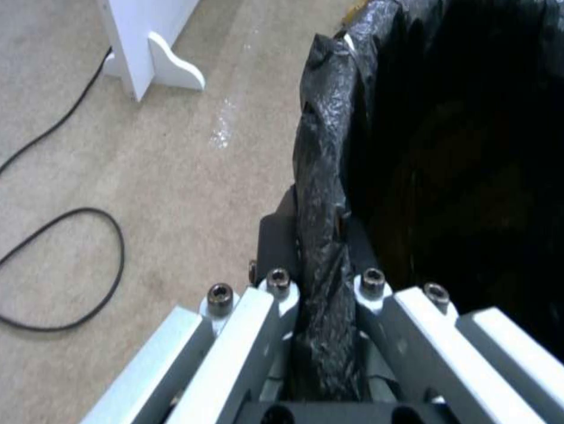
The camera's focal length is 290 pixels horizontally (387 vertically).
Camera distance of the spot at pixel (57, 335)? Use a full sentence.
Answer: The image puts the spot at pixel (57, 335) at a depth of 49.3 centimetres.
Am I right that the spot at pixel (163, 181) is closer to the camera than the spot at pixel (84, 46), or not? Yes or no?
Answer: Yes.
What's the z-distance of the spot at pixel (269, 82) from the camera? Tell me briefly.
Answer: The depth of the spot at pixel (269, 82) is 88.1 centimetres.
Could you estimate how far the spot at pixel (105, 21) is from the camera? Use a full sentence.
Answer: The spot at pixel (105, 21) appears at a camera distance of 63.5 centimetres.
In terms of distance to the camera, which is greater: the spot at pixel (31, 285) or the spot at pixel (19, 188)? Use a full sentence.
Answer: Of the pair the spot at pixel (31, 285) and the spot at pixel (19, 188), the one farther out is the spot at pixel (19, 188).
